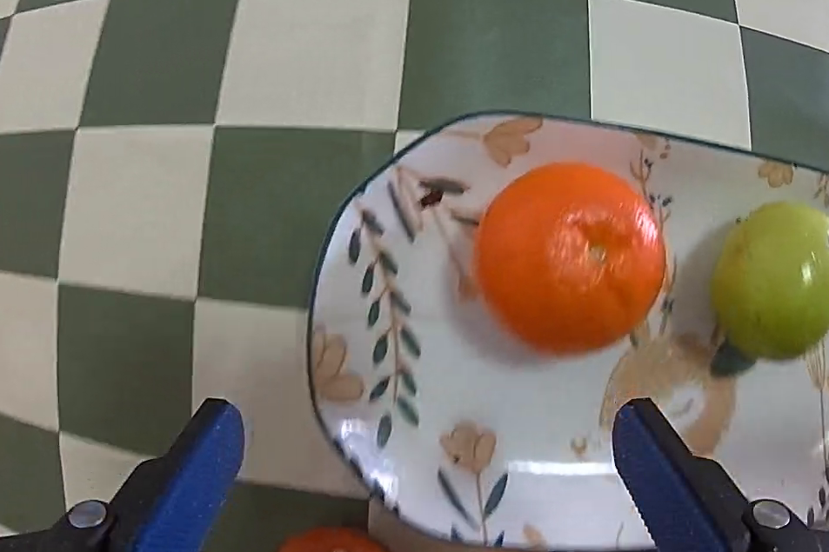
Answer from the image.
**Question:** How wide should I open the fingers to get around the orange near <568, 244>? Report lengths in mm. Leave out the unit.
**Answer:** 59

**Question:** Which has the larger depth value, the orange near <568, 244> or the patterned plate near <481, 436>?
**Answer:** patterned plate

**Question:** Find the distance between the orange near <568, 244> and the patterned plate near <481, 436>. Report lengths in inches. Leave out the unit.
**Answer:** 3.4

